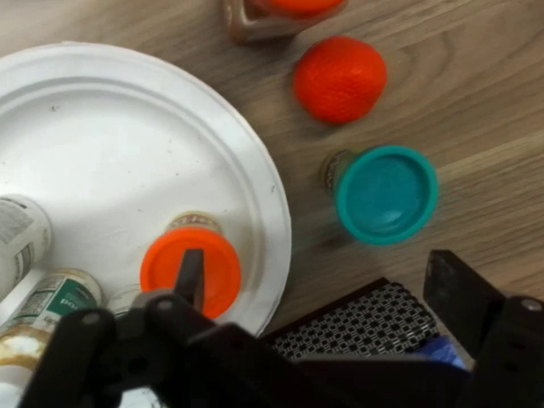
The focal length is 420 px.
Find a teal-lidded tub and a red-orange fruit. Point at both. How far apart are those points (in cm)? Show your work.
Teal-lidded tub: pixel (387, 195), depth ≈ 21.2 cm
Red-orange fruit: pixel (340, 79), depth ≈ 19.5 cm
Difference across the image ≈ 6.1 cm
Depth difference = 21.2 - 19.5 = 1.7 cm
Straight-line distance = √(difference across the image² + depth difference²) = √(6.1² + 1.7²) = 6.3 cm
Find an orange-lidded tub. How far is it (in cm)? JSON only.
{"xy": [220, 271], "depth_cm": 20.9}
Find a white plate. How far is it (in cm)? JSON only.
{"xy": [101, 148], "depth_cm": 23.8}
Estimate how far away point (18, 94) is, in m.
0.213
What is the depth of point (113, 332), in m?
0.106
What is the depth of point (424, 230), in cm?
27.3
